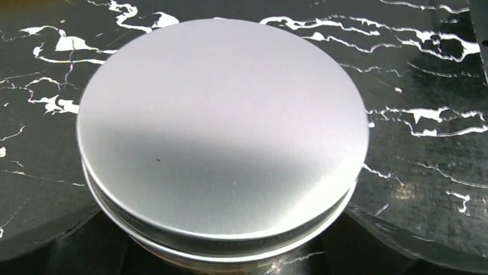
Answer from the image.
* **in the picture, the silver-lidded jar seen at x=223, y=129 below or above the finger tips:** above
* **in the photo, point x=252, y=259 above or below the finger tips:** below
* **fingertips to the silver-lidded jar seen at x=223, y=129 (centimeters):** 6.4
